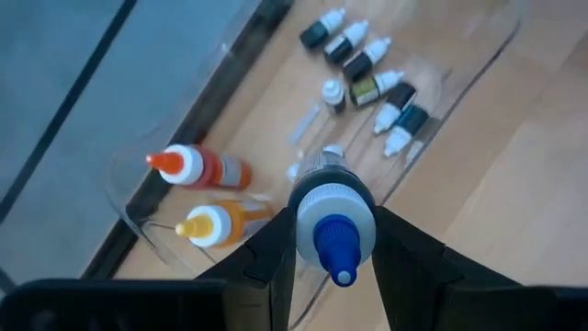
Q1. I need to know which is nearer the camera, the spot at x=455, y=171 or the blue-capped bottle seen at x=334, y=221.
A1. The blue-capped bottle seen at x=334, y=221, it seems.

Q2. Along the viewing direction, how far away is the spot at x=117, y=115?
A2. The camera is 133 centimeters from the spot at x=117, y=115.

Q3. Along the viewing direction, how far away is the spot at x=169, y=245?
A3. I'd estimate 31 centimeters.

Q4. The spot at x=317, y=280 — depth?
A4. Its depth is about 28 centimeters.

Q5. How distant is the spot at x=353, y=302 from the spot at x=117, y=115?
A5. Best guess: 141 centimeters.

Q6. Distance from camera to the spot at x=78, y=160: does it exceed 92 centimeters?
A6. yes

